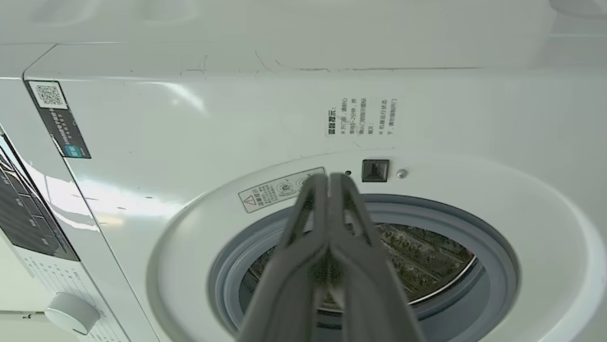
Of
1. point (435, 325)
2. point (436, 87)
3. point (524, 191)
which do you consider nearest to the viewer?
point (436, 87)

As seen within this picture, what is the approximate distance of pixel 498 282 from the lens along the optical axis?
423mm

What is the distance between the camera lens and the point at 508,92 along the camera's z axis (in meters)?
0.260

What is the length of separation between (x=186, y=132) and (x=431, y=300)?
46.2 cm

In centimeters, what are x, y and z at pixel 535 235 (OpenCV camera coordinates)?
(22.2, 6.2, 37.7)

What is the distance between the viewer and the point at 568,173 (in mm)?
300

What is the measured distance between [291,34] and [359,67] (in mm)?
77

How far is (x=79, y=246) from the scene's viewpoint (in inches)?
15.28

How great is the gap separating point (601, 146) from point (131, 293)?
1.483 ft

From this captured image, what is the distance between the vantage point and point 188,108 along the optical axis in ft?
0.915

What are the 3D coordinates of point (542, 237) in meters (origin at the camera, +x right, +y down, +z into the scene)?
(0.231, 0.064, 0.380)

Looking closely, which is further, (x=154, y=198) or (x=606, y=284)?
(x=606, y=284)

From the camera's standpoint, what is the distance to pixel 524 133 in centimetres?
27.9

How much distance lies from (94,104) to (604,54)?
0.351 m

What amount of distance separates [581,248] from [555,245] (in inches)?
1.07

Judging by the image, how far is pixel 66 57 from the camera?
0.288m

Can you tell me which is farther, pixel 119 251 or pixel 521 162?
pixel 119 251

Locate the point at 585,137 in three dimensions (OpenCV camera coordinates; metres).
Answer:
(0.203, -0.024, 0.279)

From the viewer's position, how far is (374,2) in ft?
1.189

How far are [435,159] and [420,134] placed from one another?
0.154 feet

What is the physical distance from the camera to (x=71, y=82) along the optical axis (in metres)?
0.271

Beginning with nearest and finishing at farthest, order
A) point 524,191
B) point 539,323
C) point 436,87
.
point 436,87 < point 524,191 < point 539,323
